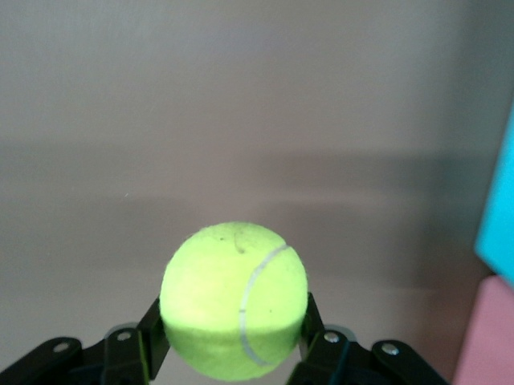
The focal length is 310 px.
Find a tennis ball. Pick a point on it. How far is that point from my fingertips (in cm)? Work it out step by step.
Where the fingertips would meet: at (238, 306), depth ≈ 16.4 cm
Tennis ball: at (233, 298), depth ≈ 11.3 cm
Forward = object depth − fingertip depth = 11.3 − 16.4 = -5.1 cm
Right of the fingertips ≈ 0.1 cm
Down from the fingertips ≈ -2.1 cm
Straight-line distance = √(forward² + right² + down²) = √((-5.1)² + 0.1² + (-2.1)²) = 5.5 cm
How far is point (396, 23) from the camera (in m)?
0.213
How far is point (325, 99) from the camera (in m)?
0.229
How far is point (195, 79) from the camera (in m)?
0.224
